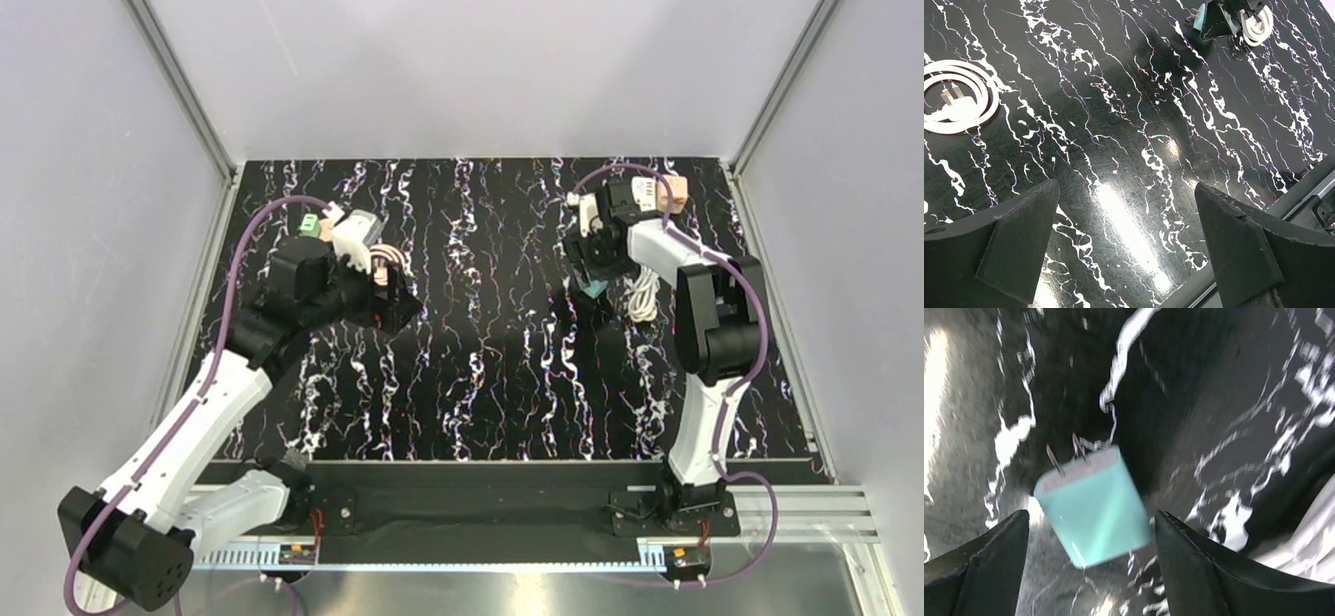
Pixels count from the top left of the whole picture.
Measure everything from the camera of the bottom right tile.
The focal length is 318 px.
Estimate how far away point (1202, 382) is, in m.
0.140
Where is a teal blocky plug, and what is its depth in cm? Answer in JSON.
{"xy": [1092, 512], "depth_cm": 13.7}
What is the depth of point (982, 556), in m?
0.090
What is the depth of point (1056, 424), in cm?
14.8
